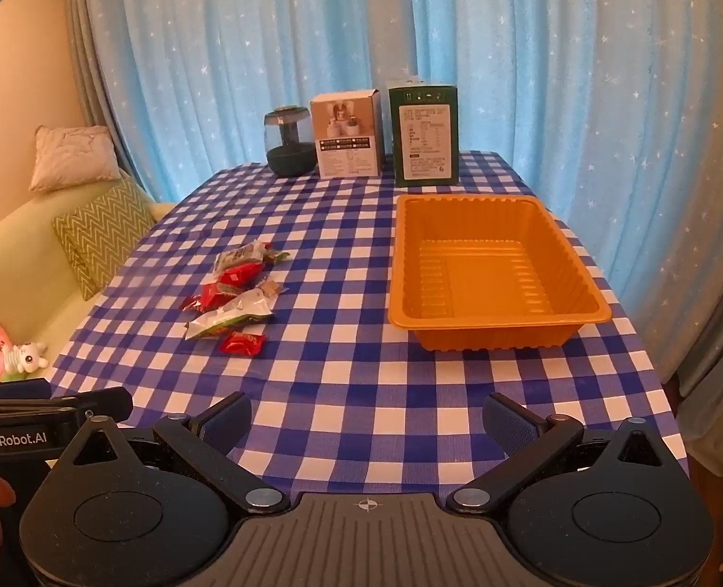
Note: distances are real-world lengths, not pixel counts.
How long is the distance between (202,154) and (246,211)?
0.819 metres

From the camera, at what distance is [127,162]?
1352 millimetres

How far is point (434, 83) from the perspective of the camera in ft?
2.034

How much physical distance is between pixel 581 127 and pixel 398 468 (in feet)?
3.133

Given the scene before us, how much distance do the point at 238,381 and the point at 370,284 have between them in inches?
8.14

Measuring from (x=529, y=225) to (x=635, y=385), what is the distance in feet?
0.924

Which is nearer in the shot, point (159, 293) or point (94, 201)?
point (159, 293)

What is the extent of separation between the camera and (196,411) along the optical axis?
1.072 feet

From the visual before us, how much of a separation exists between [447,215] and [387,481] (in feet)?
1.249

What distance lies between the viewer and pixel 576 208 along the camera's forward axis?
89.5 cm

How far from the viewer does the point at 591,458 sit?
7.0 cm

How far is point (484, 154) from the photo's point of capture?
841 mm

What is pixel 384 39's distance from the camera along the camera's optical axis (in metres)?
0.728

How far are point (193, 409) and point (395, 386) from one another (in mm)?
212

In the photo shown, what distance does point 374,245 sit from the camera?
1.752 ft

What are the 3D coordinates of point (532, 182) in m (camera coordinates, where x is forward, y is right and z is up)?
(0.936, 0.505, 0.338)

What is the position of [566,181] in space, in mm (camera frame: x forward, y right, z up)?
(865, 587, 330)

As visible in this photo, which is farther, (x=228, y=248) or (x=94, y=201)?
(x=94, y=201)

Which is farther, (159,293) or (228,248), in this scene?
(228,248)

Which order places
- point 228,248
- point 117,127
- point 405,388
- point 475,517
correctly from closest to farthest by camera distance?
1. point 475,517
2. point 405,388
3. point 228,248
4. point 117,127

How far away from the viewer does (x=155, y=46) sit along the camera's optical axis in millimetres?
979

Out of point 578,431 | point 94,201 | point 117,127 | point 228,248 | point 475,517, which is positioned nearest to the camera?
point 475,517

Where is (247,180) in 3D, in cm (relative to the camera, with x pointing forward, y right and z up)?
(85.6, -29.4, 29.5)
